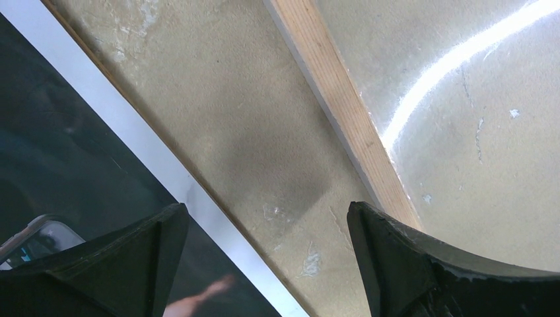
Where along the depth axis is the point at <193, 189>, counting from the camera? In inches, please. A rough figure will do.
6 in.
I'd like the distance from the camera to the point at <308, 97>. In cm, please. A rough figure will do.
15 cm.
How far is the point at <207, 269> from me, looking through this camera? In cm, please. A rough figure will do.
18 cm.
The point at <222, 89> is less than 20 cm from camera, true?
Yes.
